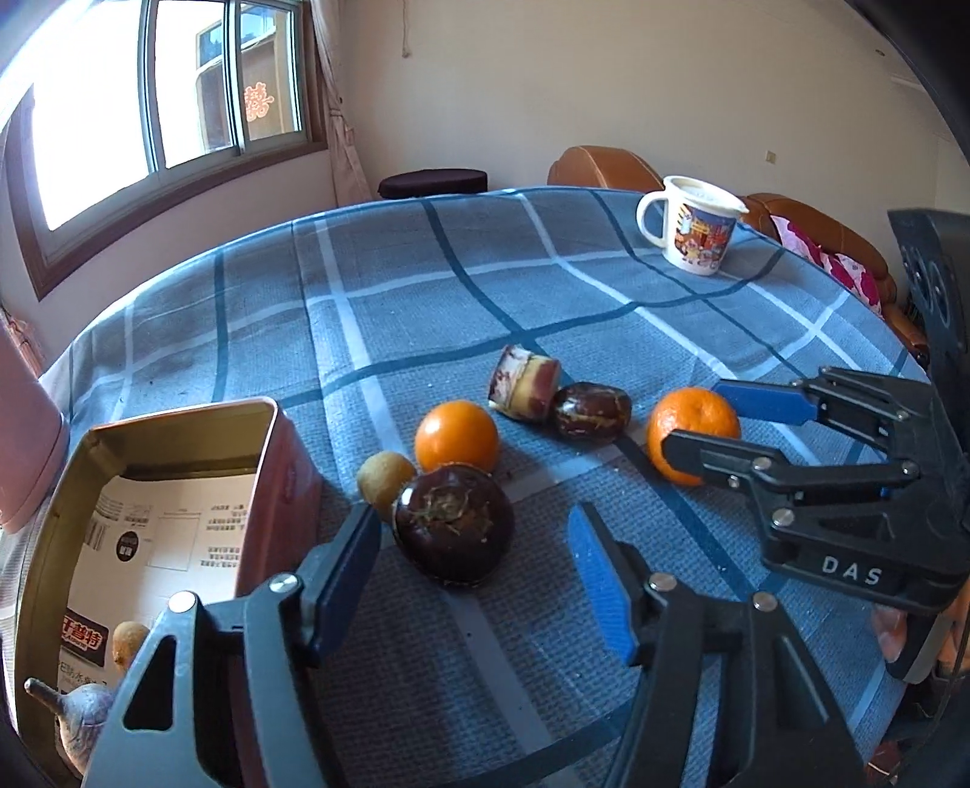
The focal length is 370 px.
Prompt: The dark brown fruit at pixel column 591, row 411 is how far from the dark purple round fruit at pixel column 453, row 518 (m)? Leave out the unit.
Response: 0.081

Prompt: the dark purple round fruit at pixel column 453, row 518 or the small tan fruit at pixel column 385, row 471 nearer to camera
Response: dark purple round fruit

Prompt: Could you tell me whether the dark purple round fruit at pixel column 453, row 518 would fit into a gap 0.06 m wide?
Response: Yep.

